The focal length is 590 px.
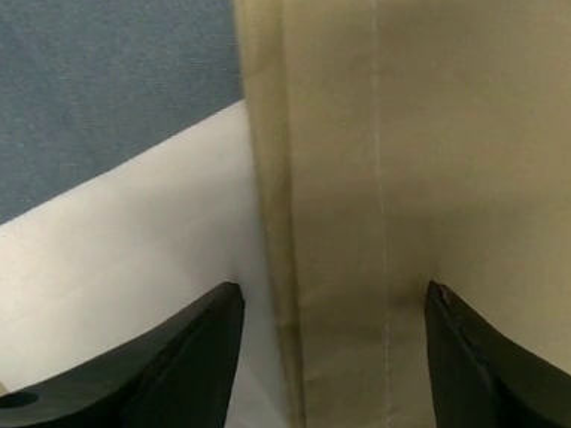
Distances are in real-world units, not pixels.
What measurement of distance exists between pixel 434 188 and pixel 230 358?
6.4cm

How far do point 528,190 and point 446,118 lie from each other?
0.028 meters

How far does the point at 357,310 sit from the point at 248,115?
57mm

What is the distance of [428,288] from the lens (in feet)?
0.483

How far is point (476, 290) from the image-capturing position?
0.149m

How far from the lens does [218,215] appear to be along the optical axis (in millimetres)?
144

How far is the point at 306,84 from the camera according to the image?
0.440 ft

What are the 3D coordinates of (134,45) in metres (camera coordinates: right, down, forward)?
(-0.032, -0.037, 0.133)

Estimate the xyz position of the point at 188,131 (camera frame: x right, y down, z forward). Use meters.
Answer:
(-0.022, -0.019, 0.137)

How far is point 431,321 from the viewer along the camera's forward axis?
0.464 ft

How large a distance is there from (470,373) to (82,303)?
0.324 feet

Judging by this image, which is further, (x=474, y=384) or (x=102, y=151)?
(x=102, y=151)

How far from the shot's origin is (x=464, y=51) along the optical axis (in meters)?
0.131

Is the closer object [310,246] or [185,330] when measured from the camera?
[185,330]

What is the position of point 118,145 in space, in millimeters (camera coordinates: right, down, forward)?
(-38, -16, 139)

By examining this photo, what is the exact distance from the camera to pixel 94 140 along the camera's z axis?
0.139 meters

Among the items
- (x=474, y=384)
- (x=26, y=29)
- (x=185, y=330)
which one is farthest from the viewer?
(x=26, y=29)

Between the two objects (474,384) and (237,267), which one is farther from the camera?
(237,267)

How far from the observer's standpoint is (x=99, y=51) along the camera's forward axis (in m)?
0.134

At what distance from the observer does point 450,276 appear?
14.8cm

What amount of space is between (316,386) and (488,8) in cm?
10.5

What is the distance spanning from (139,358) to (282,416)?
7.5 cm

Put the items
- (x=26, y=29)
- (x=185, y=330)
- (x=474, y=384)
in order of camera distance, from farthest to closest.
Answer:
(x=26, y=29) → (x=185, y=330) → (x=474, y=384)
